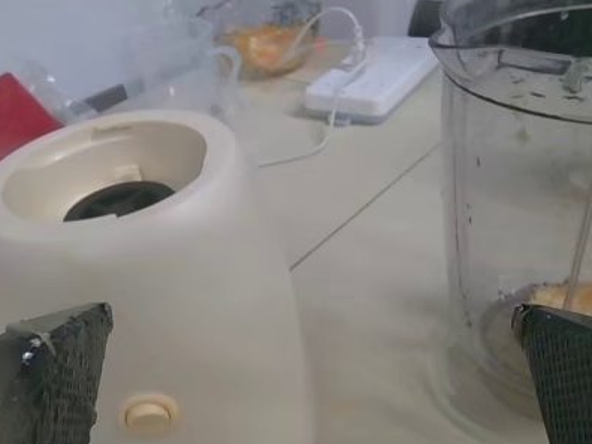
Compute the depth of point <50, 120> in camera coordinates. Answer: approximately 50.7 cm
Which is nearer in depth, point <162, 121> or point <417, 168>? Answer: point <162, 121>
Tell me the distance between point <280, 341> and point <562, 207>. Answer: approximately 11.1 cm
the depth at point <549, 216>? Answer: approximately 21.0 cm
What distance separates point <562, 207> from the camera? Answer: approximately 20.5 cm
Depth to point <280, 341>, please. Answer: approximately 22.8 cm
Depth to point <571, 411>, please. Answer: approximately 8.3 cm
